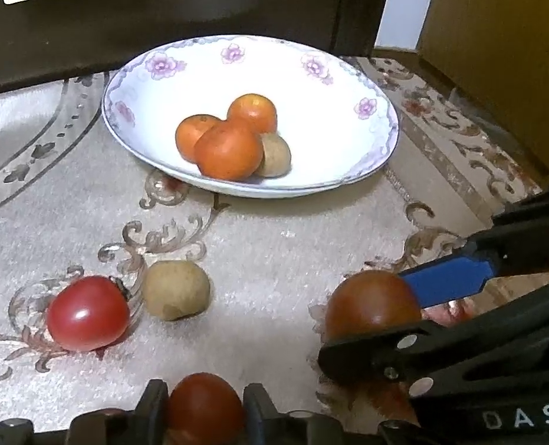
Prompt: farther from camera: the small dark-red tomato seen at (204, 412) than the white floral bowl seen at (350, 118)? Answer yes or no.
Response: No.

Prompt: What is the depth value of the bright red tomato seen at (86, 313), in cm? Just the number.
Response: 15.4

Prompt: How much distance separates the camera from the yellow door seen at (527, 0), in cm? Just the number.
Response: 61.3

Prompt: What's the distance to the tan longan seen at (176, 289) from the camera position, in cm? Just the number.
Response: 17.2

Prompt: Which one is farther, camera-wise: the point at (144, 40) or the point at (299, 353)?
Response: point at (144, 40)

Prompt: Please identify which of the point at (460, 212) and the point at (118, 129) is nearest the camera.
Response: point at (118, 129)

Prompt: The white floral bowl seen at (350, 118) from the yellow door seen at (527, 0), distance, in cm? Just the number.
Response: 61.9

